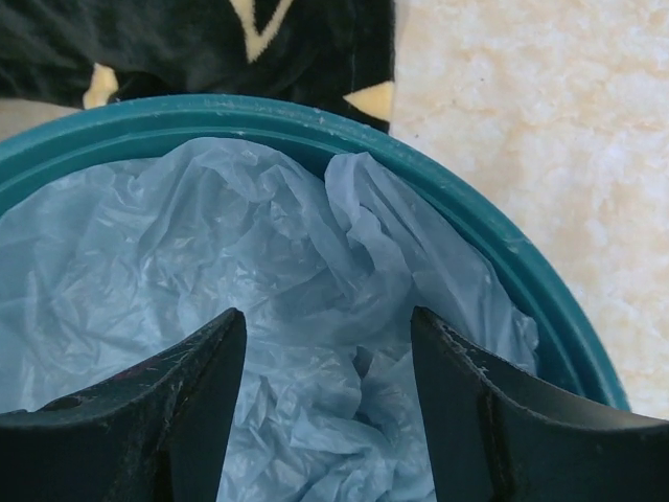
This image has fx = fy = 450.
Query: Picture-wise, does getting the teal bucket near (135, 130) to the trash bag near (150, 243) require moving it down or up?
Result: down
Query: which direction does the teal bucket near (135, 130) have to move sideways to be centered in the pic?
Result: right
Query: As seen in the frame, on which horizontal side of the trash bag near (150, 243) are the fingertips?
Result: right
